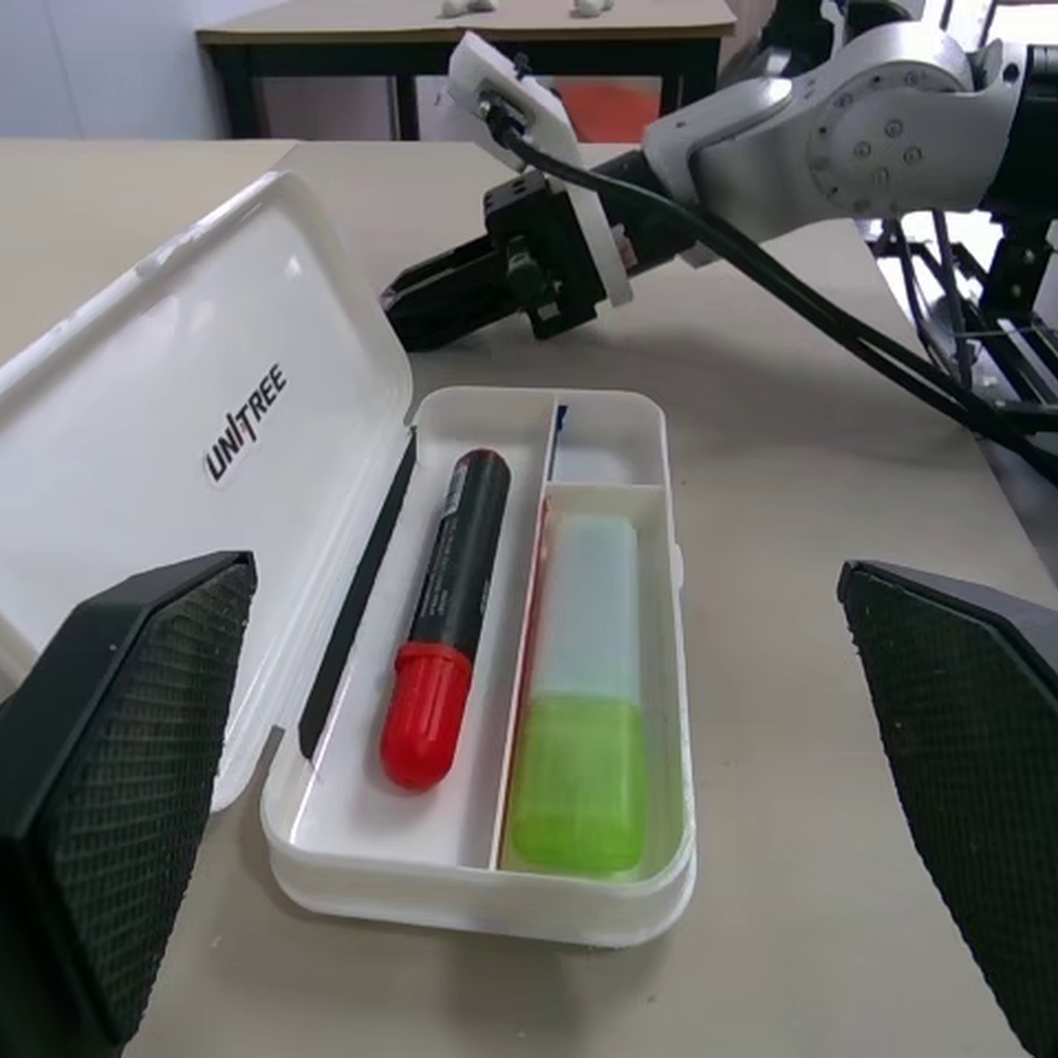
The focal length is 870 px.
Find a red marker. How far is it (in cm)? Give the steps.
Position in the image: (444, 624)
Edges: (414, 613), (481, 626)
Size in the image = sqrt((481 - 414)^2 + (626 - 613)^2) = 68 px
Real size: about 1.7 cm
Depth = focal length * real size / size in the image = 870 * 1.7 / 68 = 21.8 cm
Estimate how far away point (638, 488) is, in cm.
24.9
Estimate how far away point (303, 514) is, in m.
0.22
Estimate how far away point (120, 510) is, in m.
0.16
